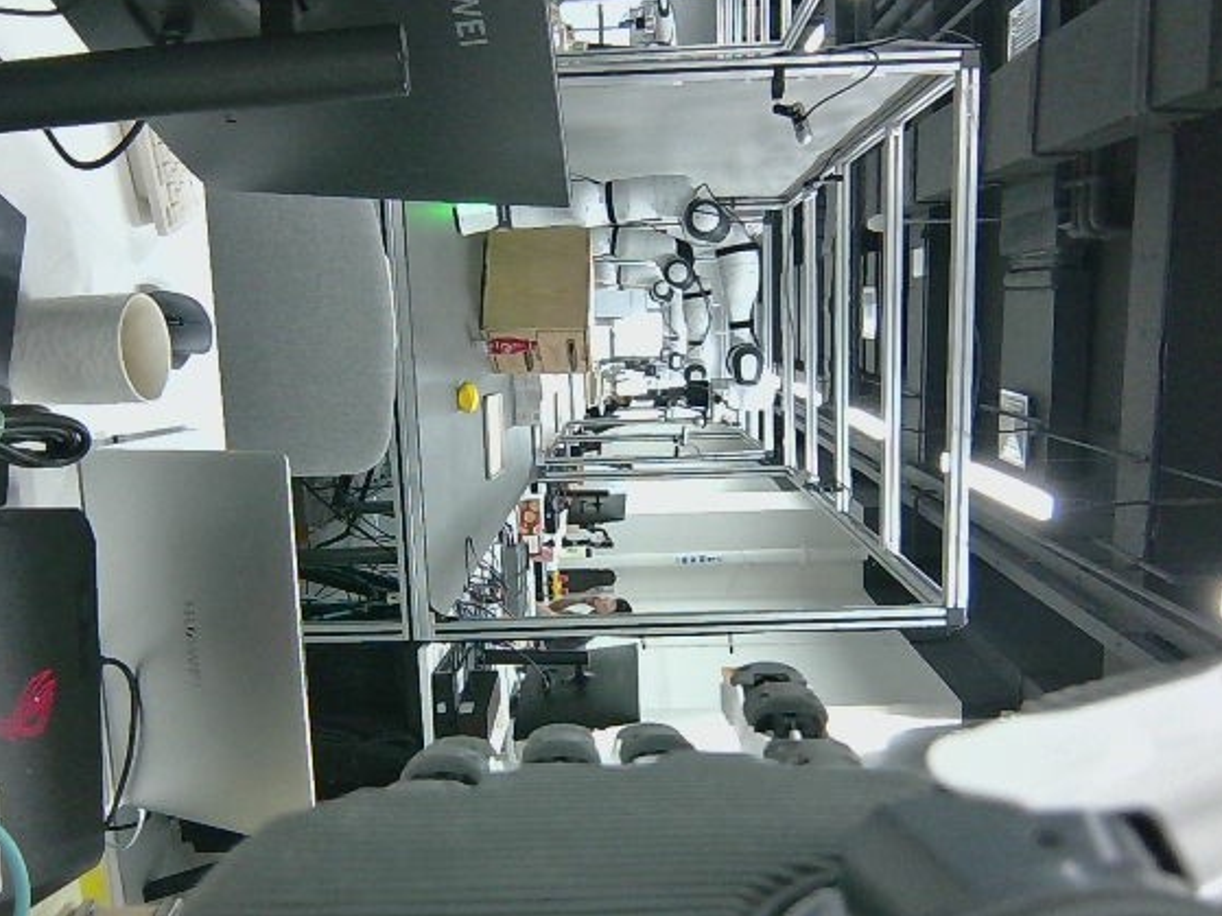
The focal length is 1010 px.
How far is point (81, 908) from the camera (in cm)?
78.0
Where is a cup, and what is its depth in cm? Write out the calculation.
Pixel: (84, 348)
Edge pixels: (90, 296), (90, 403)
Span in pixels = 403 - 296 = 107 px
True span: about 8.0 cm
Depth = focal length * true span / span in pixels = 1010 * 8.0 / 107 = 75.5 cm
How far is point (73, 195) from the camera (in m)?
0.846
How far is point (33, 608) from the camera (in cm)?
69.7
